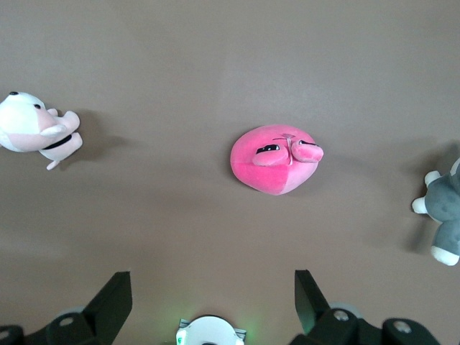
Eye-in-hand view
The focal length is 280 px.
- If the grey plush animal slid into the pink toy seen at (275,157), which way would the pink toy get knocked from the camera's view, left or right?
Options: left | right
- left
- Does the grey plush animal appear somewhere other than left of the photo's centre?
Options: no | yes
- yes
